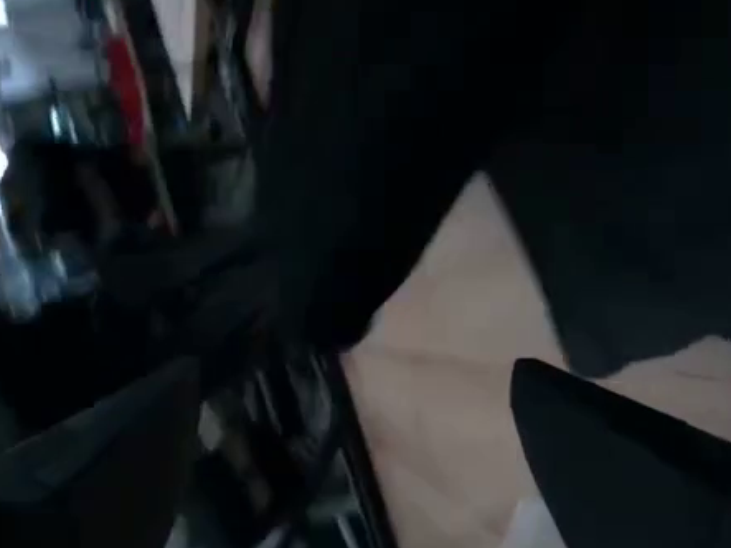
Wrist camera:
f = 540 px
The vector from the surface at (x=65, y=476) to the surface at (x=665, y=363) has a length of 21.5cm.
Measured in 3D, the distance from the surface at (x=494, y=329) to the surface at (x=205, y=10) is 62.7cm.
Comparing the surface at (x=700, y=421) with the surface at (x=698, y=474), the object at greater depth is the surface at (x=700, y=421).
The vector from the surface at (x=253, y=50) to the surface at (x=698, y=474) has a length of 67.1cm.
